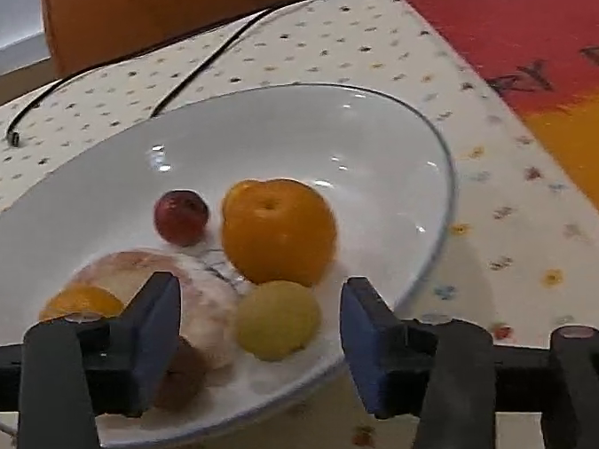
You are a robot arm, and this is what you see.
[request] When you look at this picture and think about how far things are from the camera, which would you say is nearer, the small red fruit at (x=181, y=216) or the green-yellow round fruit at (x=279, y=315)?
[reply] green-yellow round fruit
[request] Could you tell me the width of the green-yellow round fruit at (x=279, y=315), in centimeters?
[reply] 2.9
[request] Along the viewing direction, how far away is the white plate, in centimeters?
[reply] 25.9
